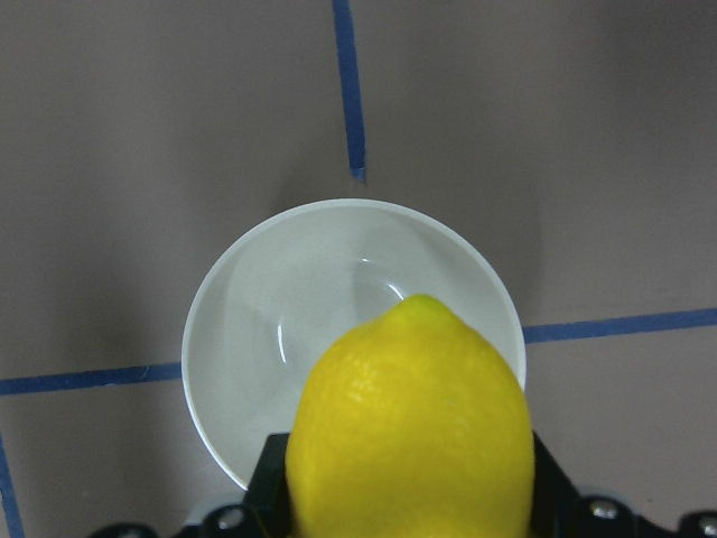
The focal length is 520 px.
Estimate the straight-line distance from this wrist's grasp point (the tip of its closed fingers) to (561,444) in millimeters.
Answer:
188

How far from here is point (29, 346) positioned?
1.016 ft

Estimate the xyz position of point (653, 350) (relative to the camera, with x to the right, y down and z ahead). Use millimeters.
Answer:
(167, 46, 297)

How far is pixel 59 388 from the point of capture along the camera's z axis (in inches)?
12.33

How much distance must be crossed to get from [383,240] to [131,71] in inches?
6.48

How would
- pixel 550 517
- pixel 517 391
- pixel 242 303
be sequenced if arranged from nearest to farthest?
1. pixel 550 517
2. pixel 517 391
3. pixel 242 303

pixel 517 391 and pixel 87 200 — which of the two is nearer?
pixel 517 391

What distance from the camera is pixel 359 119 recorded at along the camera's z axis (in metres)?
0.282

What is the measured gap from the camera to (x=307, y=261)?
0.288m

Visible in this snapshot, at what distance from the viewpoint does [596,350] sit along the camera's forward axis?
29.8cm

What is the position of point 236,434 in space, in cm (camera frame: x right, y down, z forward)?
(-6.0, 8.1, 25.4)

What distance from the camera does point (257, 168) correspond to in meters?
0.288

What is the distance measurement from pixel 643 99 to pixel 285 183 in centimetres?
19.7

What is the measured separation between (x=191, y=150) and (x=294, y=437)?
19.7cm

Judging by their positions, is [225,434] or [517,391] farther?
[225,434]

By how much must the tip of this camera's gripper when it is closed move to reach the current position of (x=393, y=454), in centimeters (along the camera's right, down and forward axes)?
(-0.4, -1.1, -3.0)

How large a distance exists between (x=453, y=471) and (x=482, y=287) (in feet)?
0.394

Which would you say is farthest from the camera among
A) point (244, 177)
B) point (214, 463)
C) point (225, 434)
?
point (214, 463)

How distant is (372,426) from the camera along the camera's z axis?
13.2 cm

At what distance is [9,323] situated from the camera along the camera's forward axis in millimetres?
308

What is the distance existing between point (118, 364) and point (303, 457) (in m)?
0.216

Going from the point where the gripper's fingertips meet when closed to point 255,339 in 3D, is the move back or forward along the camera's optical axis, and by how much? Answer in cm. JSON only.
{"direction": "forward", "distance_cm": 12.3}

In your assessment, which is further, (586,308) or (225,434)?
(586,308)

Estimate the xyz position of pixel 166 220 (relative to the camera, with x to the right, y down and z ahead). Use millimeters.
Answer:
(-110, -28, 295)

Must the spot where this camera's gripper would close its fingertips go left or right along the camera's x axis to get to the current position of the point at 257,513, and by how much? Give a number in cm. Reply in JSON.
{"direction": "left", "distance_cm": 3.4}

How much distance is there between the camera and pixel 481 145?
282 millimetres

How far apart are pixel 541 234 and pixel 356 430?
0.195 meters
